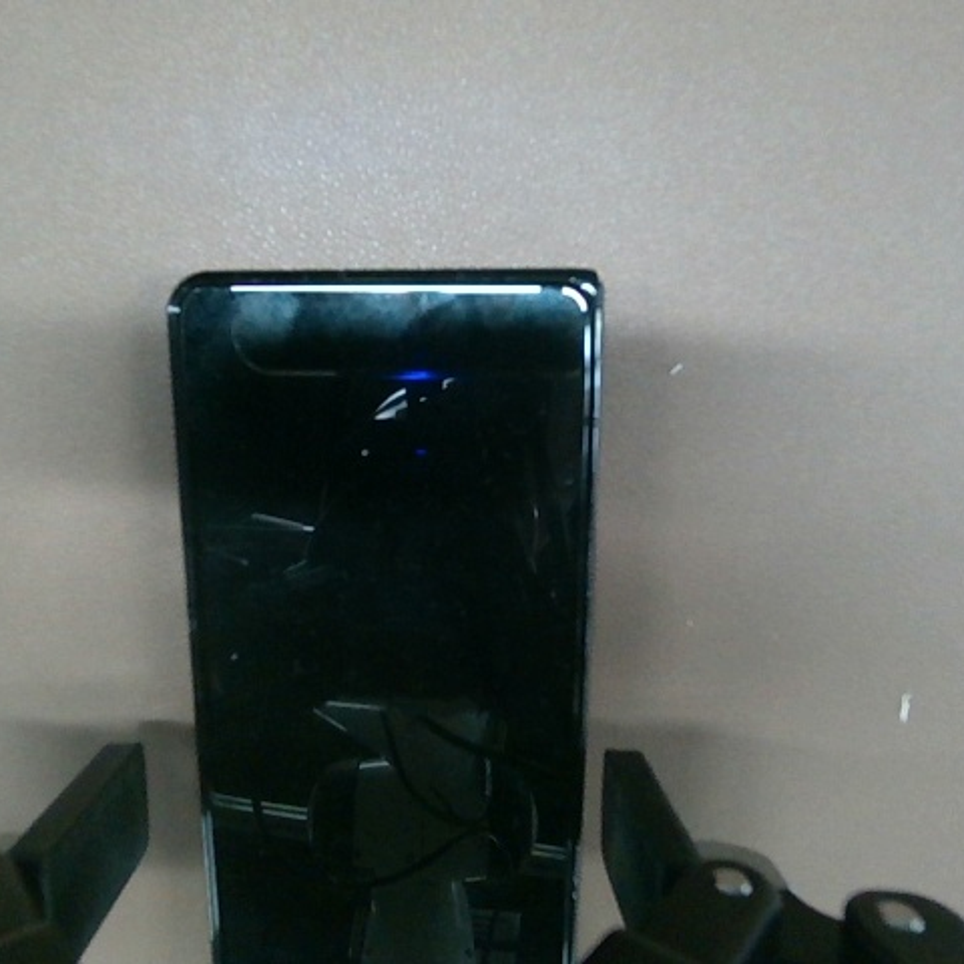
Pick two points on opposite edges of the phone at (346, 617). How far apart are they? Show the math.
Actual size ≈ 6.9 cm
Edges: (189, 617), (589, 617)
Size in pixels = 589 - 189 = 400 px
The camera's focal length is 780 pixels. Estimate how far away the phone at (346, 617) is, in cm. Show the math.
Distance = focal length * actual size / size in pixels = 780 * 6.9 / 400 = 13.5 cm
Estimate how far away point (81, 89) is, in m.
0.130
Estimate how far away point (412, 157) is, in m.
0.132
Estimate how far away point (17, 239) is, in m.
0.135
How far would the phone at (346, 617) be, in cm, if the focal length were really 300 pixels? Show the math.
Distance = focal length * actual size / size in pixels = 300 * 6.9 / 400 = 5.2 cm
